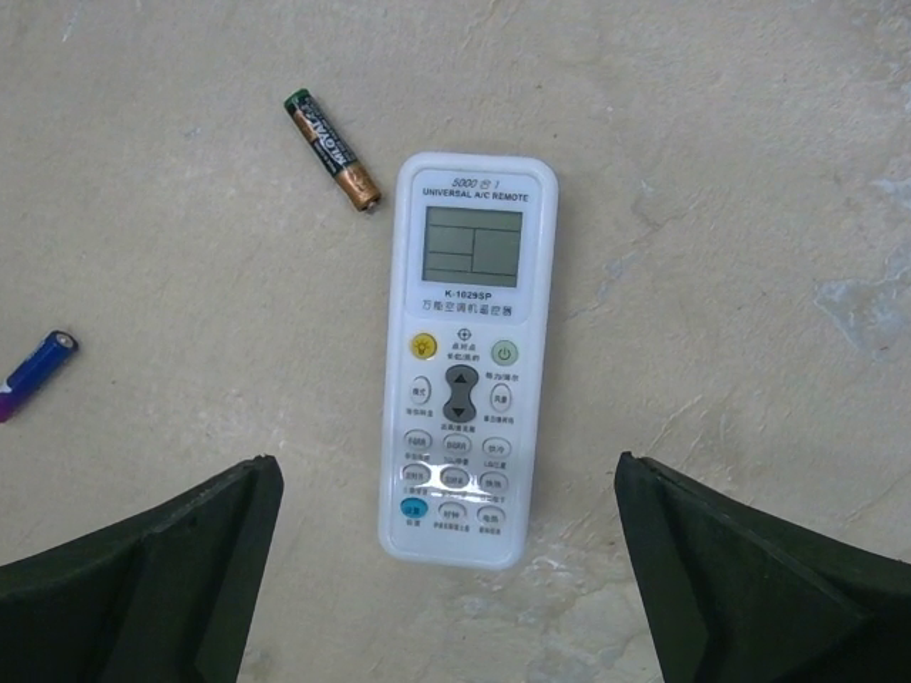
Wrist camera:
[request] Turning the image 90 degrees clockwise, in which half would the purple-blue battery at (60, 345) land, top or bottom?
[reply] Top.
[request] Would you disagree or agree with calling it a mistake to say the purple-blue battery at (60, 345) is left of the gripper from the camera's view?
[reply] Disagree.
